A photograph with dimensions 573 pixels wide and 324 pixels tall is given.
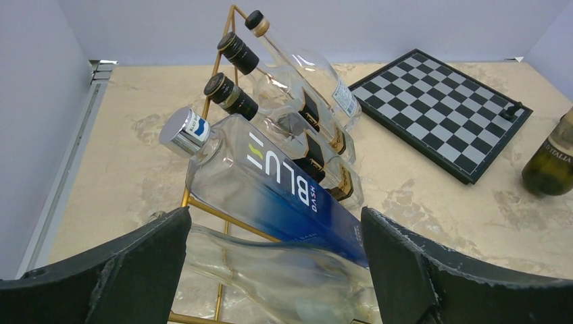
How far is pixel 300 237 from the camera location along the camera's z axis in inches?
11.84

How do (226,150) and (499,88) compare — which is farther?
(499,88)

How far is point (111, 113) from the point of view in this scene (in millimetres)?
559

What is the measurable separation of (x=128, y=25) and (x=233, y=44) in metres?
0.422

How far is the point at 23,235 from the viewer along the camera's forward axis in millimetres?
426

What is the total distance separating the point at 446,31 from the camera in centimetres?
75.5

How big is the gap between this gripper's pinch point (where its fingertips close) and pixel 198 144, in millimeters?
96

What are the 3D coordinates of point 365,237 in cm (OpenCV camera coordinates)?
(3.5, 3.4, 13.7)

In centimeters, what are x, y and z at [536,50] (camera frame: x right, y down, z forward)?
(71.3, -33.0, 83.3)

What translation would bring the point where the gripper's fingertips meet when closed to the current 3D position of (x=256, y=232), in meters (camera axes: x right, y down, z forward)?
(-0.025, 0.041, 0.132)

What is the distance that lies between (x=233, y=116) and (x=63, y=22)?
583 millimetres

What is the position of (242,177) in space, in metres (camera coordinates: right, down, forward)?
(-0.037, 0.010, 0.222)

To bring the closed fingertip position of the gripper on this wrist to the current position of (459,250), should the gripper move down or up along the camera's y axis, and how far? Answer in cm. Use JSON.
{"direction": "down", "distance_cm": 11.1}

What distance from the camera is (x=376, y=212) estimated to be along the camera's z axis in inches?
5.04

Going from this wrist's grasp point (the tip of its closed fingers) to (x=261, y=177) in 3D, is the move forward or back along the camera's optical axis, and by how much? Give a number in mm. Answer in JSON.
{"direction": "forward", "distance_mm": 85}

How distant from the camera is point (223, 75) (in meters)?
0.289

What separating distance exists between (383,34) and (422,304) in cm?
77.5

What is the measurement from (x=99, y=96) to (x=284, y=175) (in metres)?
0.531

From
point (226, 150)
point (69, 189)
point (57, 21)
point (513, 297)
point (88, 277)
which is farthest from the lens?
point (57, 21)

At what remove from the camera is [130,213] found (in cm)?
43.8

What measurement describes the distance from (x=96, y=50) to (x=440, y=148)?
2.504 feet

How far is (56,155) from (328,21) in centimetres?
62.6

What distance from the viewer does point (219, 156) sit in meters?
0.219

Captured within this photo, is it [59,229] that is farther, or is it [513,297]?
[59,229]

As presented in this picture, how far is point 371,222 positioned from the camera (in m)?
0.129

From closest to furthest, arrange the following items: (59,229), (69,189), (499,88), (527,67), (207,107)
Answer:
(207,107) < (59,229) < (69,189) < (499,88) < (527,67)

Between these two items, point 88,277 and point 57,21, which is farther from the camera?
point 57,21
